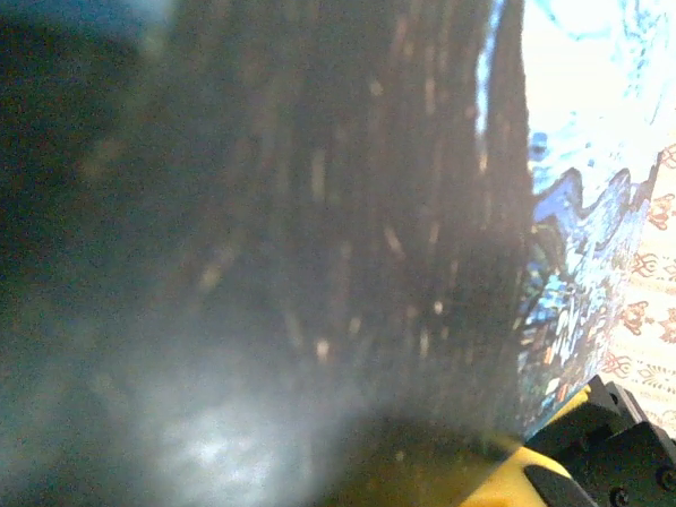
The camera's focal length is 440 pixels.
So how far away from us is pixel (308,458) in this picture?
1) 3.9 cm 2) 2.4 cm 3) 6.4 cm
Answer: 1)
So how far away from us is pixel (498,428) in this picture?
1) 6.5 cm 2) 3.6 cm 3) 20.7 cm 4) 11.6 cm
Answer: 1)
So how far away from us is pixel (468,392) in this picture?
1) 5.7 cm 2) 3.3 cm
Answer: 1)
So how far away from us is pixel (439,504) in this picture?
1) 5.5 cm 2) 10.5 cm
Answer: 1)
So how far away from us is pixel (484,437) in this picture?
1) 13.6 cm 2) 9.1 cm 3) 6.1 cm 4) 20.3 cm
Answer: 3)
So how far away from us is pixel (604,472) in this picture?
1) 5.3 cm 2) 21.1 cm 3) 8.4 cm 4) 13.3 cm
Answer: 4)
